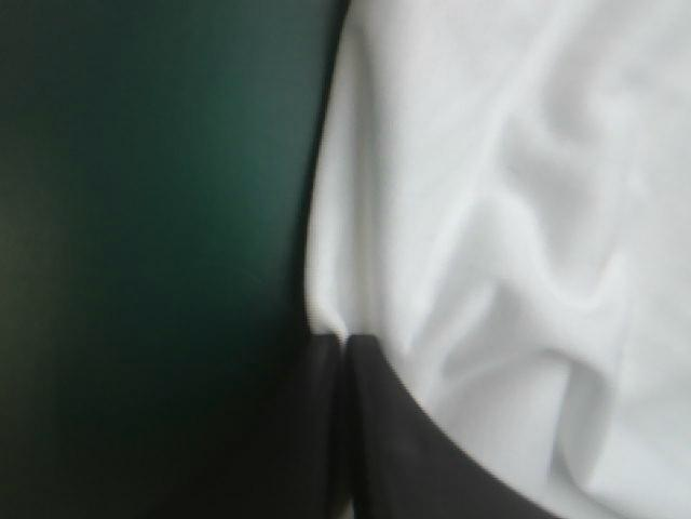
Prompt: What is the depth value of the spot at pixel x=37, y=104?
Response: ~11.3 cm

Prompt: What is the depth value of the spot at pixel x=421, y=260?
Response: ~13.1 cm

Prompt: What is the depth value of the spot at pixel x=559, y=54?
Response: ~14.1 cm

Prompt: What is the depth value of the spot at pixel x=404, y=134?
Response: ~12.4 cm

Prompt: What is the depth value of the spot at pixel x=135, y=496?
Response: ~12.0 cm

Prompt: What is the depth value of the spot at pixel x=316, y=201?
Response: ~12.7 cm

